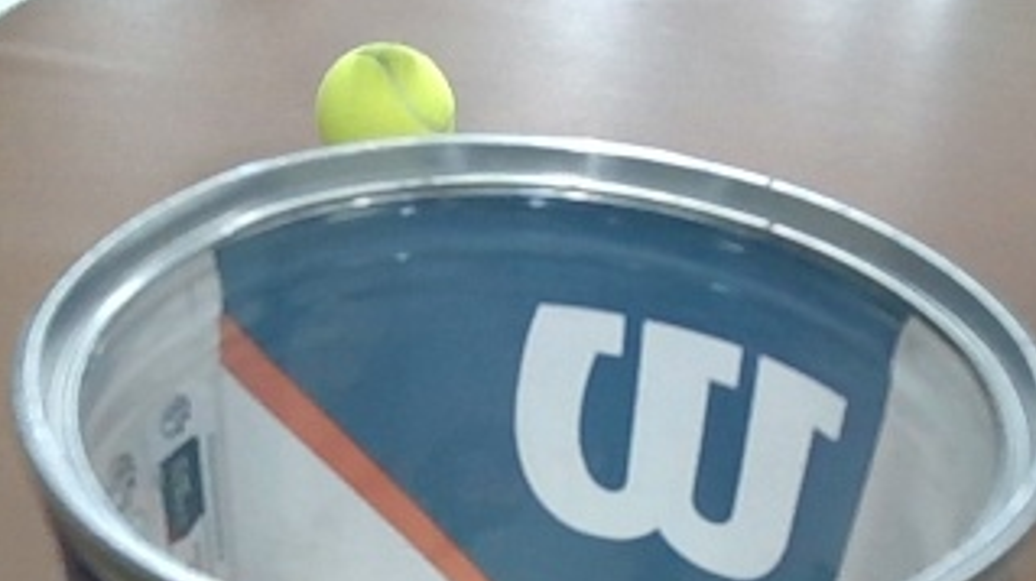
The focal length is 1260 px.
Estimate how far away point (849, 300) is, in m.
0.125
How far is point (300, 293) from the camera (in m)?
0.129
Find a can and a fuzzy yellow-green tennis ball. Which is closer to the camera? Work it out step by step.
Can: pixel (543, 507), depth ≈ 14.4 cm
Fuzzy yellow-green tennis ball: pixel (384, 92), depth ≈ 55.7 cm
Comparison: 14.4 < 55.7
Closer: can
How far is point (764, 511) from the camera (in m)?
0.136
